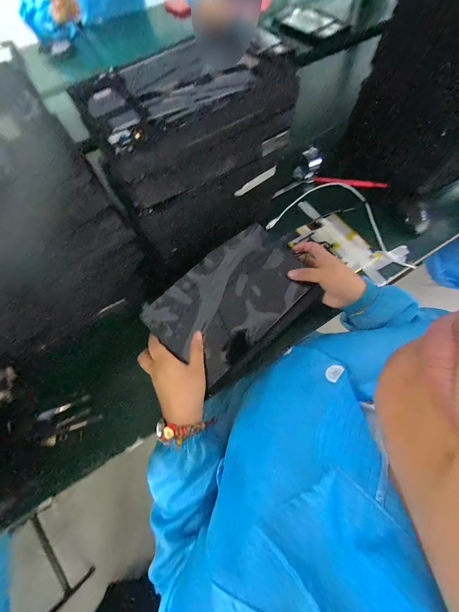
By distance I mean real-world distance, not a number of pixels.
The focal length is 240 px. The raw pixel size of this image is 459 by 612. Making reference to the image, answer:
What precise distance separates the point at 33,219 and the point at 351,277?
1.358 feet

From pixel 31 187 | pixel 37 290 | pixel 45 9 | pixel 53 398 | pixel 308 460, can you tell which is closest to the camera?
pixel 308 460

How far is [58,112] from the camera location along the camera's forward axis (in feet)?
0.939

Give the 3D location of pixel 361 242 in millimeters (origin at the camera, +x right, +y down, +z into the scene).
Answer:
(255, -123, 459)

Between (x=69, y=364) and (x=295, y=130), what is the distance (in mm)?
854

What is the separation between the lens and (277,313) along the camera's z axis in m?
0.364

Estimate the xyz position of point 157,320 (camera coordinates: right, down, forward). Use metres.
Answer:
(-0.110, 0.022, 0.359)

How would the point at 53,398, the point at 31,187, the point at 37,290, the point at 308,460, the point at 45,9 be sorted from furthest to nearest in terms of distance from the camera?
the point at 45,9 > the point at 53,398 > the point at 37,290 > the point at 31,187 > the point at 308,460

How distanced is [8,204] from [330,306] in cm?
42.2

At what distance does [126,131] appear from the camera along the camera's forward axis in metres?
0.250

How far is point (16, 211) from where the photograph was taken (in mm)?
247

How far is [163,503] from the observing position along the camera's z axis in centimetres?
27.6

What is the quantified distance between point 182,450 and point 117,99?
42.1 centimetres

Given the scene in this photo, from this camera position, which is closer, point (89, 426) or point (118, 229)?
point (118, 229)

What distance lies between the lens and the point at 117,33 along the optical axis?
0.921 m

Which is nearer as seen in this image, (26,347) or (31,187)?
(31,187)

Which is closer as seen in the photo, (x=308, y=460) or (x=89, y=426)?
(x=308, y=460)

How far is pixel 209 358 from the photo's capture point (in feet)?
1.121

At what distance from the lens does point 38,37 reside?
0.895 metres

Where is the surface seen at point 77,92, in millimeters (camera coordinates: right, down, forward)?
(-188, -264, 293)

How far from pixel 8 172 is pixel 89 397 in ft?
0.958

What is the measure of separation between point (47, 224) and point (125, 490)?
4.189 ft

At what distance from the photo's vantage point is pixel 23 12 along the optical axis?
0.841 meters
